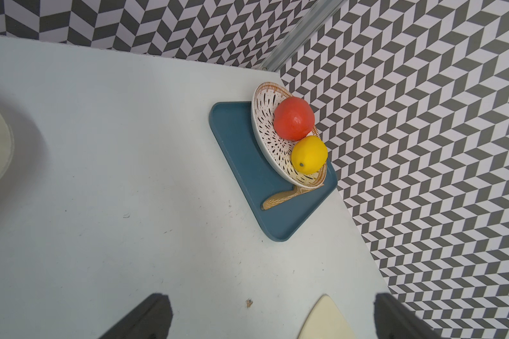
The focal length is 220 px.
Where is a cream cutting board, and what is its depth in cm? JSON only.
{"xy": [326, 327], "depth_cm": 34.4}
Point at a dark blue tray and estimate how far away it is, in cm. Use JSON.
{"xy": [261, 182], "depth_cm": 37.2}
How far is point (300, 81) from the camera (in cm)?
54.2
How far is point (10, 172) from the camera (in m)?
0.174
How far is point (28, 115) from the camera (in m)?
0.199
